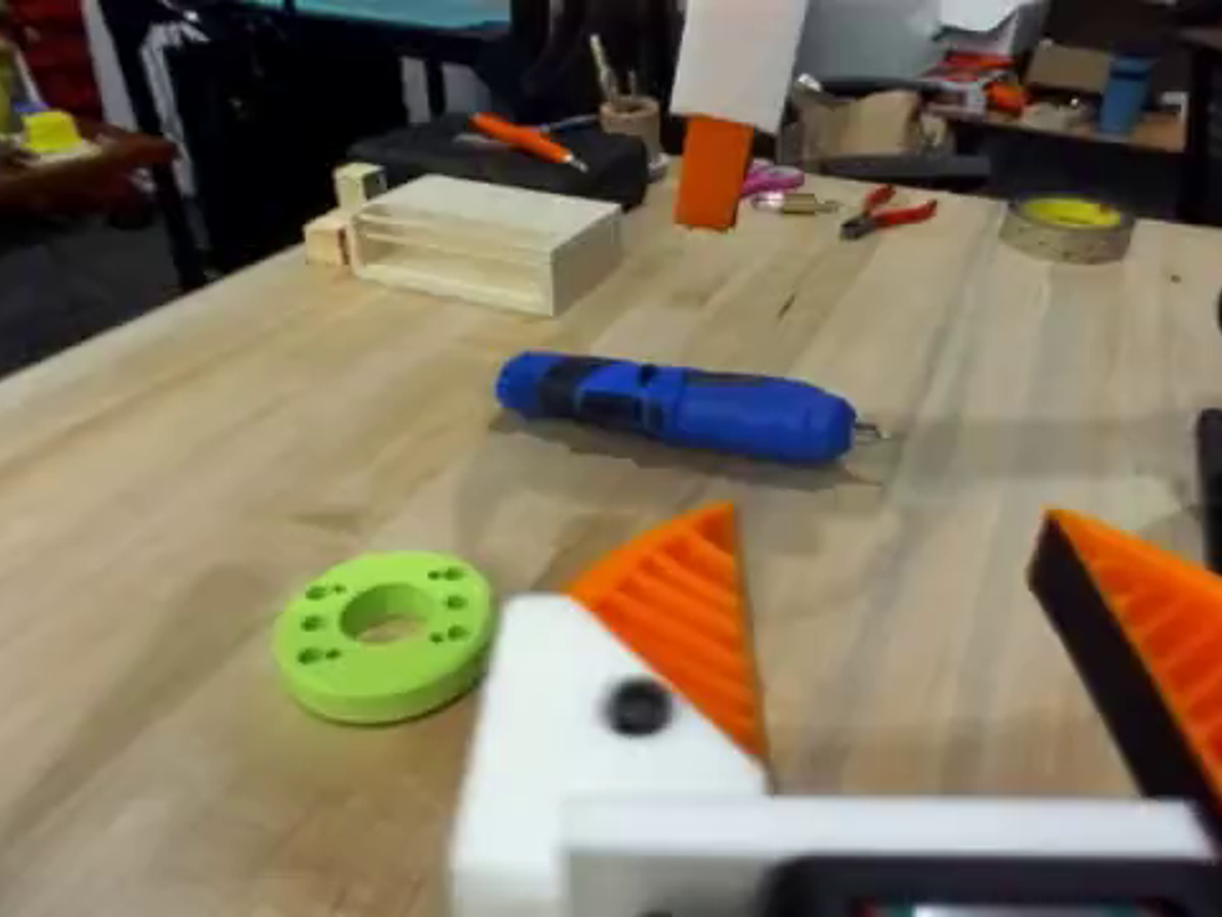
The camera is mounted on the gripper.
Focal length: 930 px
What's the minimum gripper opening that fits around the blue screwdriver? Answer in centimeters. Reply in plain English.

I'd put it at 4.5 cm.

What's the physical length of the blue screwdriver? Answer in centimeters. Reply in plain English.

Approximately 20.8 cm.

